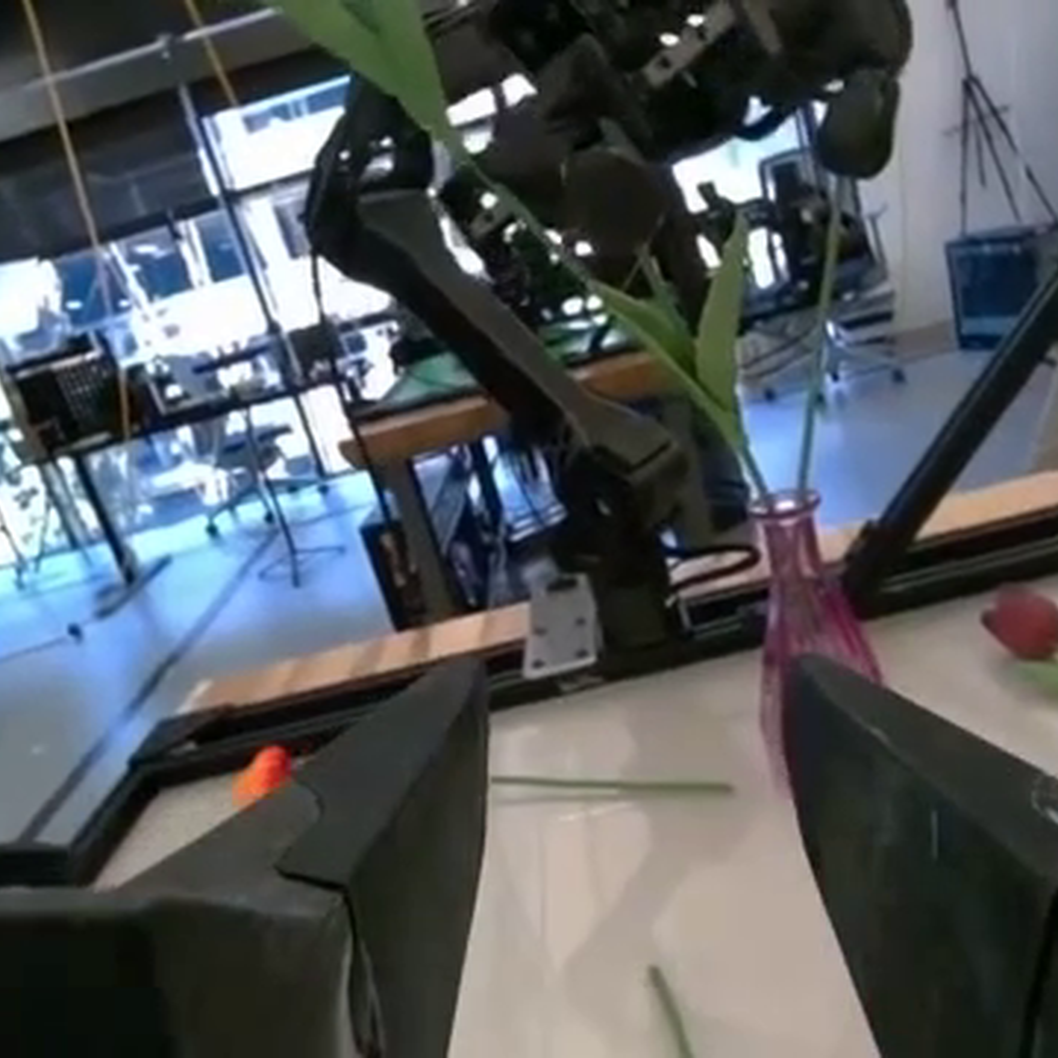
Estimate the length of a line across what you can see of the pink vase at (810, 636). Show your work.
Real span ≈ 4.7 cm
Endpoints: (766, 639), (863, 634)
Span in pixels = √((863 − 766)² + (639 − 634)²) = 97 px
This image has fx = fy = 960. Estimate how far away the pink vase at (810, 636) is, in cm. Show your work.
Distance = focal length × real span ÷ span in pixels = 960 × 4.7 ÷ 97 = 46.5 cm
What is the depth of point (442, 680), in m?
0.099
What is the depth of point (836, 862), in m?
0.090
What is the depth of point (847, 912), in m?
0.088
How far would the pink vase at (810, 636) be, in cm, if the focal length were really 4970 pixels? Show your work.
Distance = focal length × real span ÷ span in pixels = 4970 × 4.7 ÷ 97 = 240.8 cm
